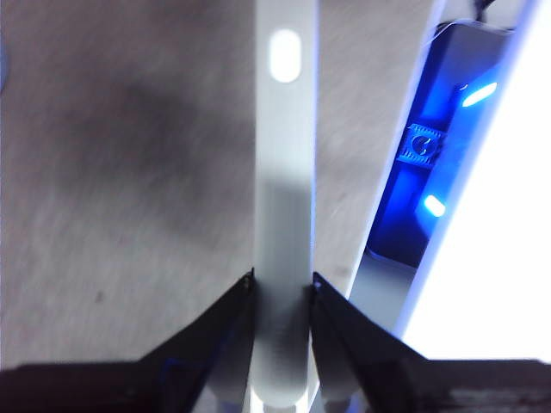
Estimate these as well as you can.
The photo places the surface at (x=2, y=320) at a depth of 10.6 in.
The photo places the surface at (x=458, y=351) at a depth of 9.4 in.
The photo places the surface at (x=306, y=281) at a depth of 4.6 in.
The photo places the surface at (x=458, y=260) at a depth of 9.0 in.
The photo places the surface at (x=9, y=286) at a depth of 10.4 in.
The photo places the surface at (x=42, y=346) at a depth of 10.6 in.
The surface at (x=516, y=156) is at a depth of 8.5 in.
